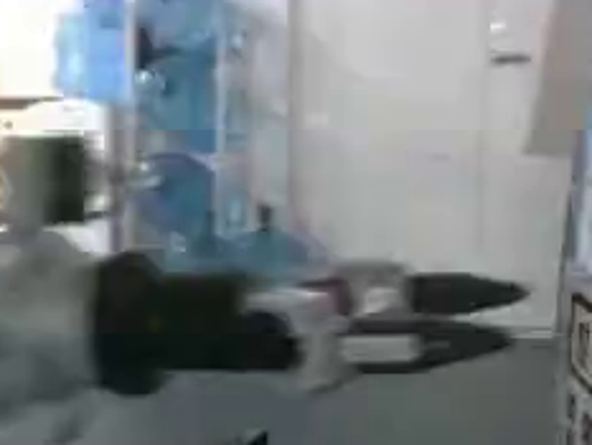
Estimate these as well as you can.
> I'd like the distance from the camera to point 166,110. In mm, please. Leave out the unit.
3360
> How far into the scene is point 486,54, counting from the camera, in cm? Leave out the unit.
326.2
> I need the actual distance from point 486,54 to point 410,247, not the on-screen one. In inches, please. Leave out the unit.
32.4
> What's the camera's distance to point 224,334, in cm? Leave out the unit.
38.5
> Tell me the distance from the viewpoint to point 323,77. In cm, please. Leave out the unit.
351.0
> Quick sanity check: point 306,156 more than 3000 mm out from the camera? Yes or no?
Yes.
